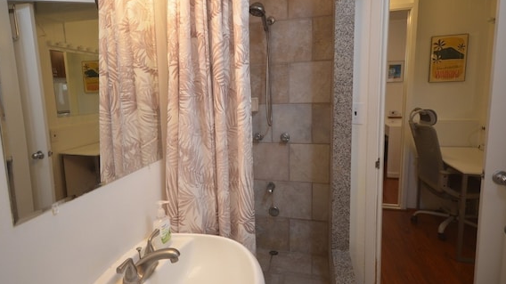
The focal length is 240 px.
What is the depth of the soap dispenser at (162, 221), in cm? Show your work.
Edge pixels: (160, 200), (163, 247)
Actual size ≈ 19.0 cm
Size in pixels = √((163 − 160)² + (247 − 200)²) = 47 px
Distance from the camera = focal length × actual size / size in pixels = 240 × 19.0 / 47 = 97.0 cm
